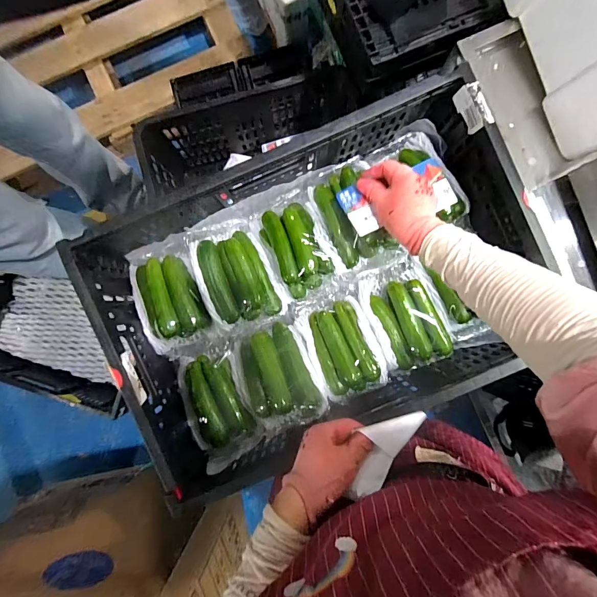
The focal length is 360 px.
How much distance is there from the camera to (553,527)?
0.685ft

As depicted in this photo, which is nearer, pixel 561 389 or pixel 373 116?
pixel 561 389

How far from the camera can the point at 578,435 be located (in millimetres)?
261

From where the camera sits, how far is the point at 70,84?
3.871 ft

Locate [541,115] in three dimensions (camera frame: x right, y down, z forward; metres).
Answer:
(0.332, -0.250, 0.489)

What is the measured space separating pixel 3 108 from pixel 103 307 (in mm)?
485

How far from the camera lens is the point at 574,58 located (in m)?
0.418

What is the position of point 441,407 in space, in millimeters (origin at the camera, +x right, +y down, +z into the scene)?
(474, 362, 1183)

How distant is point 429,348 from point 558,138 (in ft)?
1.103

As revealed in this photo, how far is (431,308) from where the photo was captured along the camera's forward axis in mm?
555

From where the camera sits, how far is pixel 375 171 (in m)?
0.492

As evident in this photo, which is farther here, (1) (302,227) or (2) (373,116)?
(1) (302,227)

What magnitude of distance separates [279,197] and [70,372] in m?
1.063

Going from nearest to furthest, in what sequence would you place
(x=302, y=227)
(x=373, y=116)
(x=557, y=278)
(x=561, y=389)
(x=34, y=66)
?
(x=561, y=389) < (x=557, y=278) < (x=373, y=116) < (x=302, y=227) < (x=34, y=66)

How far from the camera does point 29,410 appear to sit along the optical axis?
1366 mm

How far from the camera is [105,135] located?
1.142m

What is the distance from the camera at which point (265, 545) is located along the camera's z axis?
0.352 meters

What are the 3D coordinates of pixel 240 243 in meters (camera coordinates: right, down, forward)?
(-0.092, -0.088, 0.569)

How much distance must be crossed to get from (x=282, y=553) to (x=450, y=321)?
413 mm

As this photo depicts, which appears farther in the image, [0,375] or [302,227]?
[0,375]

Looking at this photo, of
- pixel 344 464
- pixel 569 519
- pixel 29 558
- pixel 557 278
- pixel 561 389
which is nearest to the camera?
pixel 569 519

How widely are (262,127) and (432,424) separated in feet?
2.547

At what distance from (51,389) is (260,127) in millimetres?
1059
